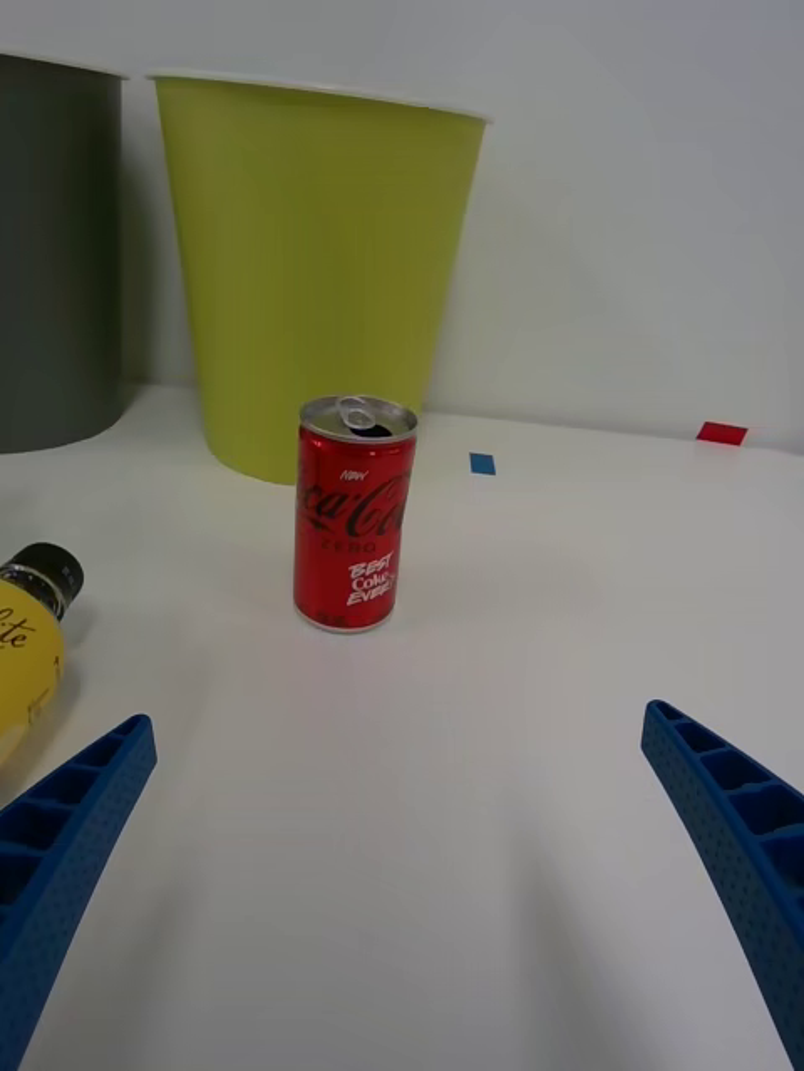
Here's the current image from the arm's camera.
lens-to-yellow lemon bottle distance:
9 inches
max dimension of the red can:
4 inches
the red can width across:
2 inches
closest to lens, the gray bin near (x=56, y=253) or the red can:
The red can
